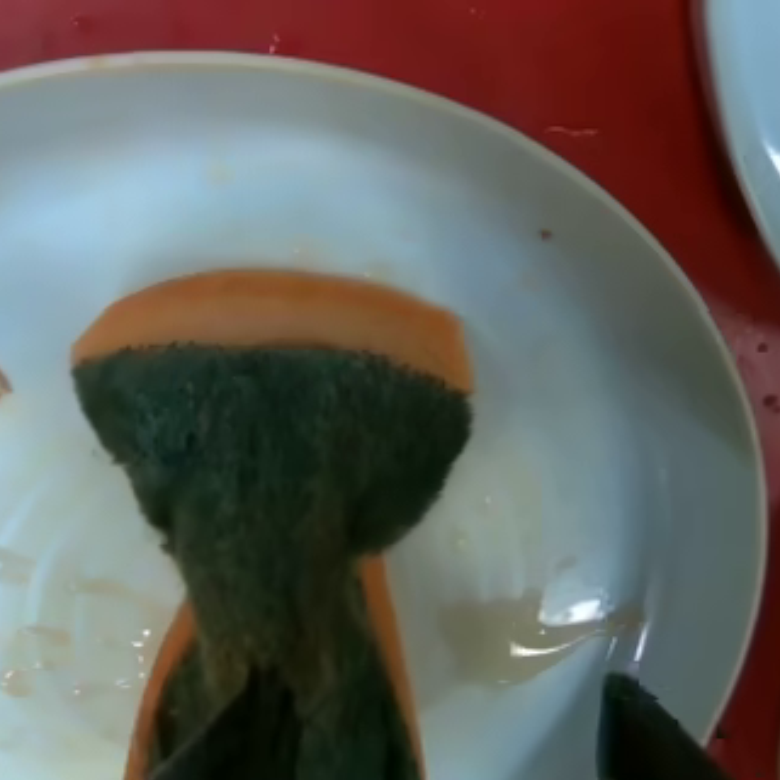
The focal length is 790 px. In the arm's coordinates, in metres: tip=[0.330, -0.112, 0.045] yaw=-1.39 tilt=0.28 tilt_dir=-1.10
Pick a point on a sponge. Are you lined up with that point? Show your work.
Sponge: pixel (275, 380)
Going straight down, the gripper lands at: (360, 518)
Error right in the picture ≈ -0.016 m
Error up in the picture ≈ 0.037 m
Picture right, in the arm's axes = (cos(yaw), sin(yaw)) = (cos(-1.39), sin(-1.39)) = (0.180, -0.984)
Picture up, in the arm's axes = (-sin(yaw), cos(yaw)) = (0.984, 0.180)
Move = error right × picture right + error up × picture up = -0.016 × (0.180, -0.984) + 0.037 × (0.984, 0.180) = (0.034, 0.022) m
New position = tip + move = (0.330, -0.112) + (0.034, 0.022) = (0.364, -0.090) m
Distance to move = √(0.034² + 0.022²) = 0.040 m
Lined up (within 0.02 m)? 0.040 ≥ 0.02, so no
